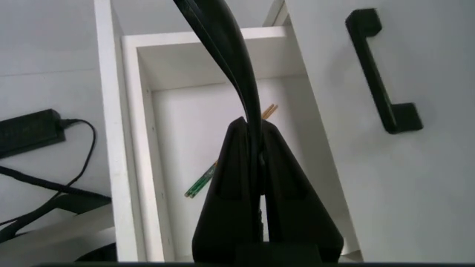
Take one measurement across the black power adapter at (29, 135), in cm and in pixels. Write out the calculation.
Real span: about 10.5 cm
Opposite edges: (24, 115), (33, 149)
Apparent span = sqrt((33 - 24)^2 + (149 - 115)^2) = 35 px
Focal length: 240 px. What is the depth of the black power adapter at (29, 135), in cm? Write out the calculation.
Depth = focal length * real span / apparent span = 240 * 10.5 / 35 = 72.0 cm
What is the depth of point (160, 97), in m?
0.437
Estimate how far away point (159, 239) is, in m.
0.262
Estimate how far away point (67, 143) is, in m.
0.736
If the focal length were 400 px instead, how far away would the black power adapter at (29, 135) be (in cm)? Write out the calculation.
Depth = focal length * real span / apparent span = 400 * 10.5 / 35 = 120.0 cm
